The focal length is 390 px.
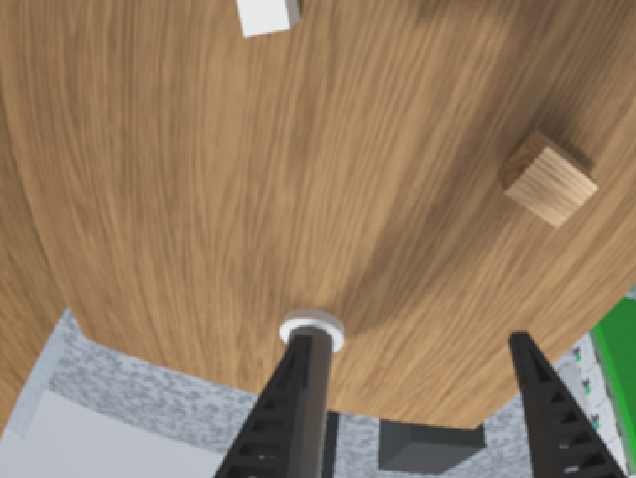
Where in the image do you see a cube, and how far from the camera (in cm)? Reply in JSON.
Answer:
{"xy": [269, 7], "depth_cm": 24.8}

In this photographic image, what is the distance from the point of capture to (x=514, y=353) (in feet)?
0.38

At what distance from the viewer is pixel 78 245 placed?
1.718 ft

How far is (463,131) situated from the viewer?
1.052ft

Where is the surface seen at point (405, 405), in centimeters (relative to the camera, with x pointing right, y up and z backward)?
(15.9, -31.9, -68.1)

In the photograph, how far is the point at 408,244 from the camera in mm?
418

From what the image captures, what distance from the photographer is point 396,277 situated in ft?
1.49

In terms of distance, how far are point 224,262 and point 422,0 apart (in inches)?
14.64

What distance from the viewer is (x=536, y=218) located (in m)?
0.36

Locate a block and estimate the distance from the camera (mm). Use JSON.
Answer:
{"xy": [546, 180], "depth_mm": 296}

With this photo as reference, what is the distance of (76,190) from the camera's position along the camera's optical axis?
449 mm

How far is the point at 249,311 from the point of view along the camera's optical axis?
546mm

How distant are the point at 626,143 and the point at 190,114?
43.2 cm

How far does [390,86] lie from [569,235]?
26.3cm

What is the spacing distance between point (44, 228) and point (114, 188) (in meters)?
0.21

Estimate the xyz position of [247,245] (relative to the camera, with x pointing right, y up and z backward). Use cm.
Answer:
(-8.5, -0.8, -46.0)

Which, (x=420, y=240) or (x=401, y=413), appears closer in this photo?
(x=420, y=240)
